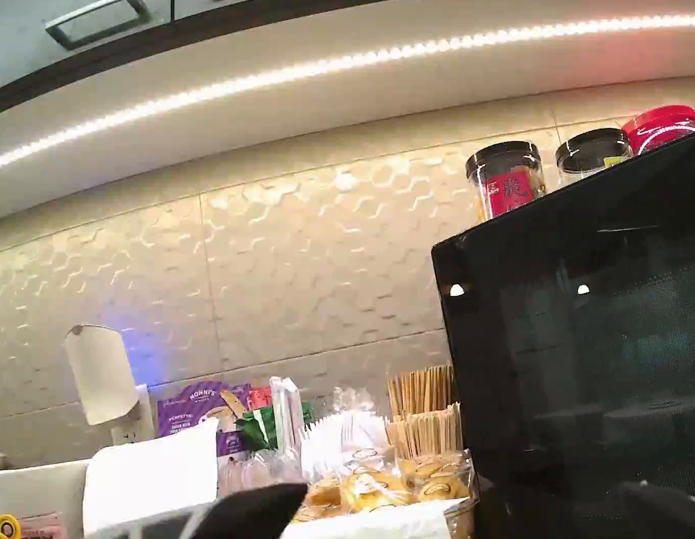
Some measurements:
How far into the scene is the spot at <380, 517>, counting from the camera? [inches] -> 13.0 inches.
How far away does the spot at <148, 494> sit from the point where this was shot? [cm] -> 56.0 centimetres.
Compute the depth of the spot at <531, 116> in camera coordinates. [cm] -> 81.9 centimetres.
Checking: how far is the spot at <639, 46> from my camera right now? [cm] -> 68.8 centimetres.
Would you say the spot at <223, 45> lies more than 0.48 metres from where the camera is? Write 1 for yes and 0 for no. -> 1
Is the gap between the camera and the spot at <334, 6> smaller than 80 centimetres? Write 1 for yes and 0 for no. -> 1
